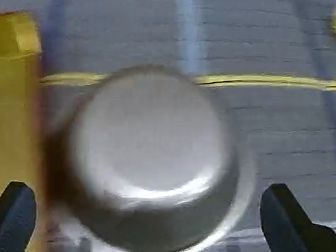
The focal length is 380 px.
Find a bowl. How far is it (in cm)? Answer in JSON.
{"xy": [154, 164], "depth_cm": 18.5}
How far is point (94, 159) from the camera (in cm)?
18.5
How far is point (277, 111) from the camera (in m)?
0.252
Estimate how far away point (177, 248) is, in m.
0.195
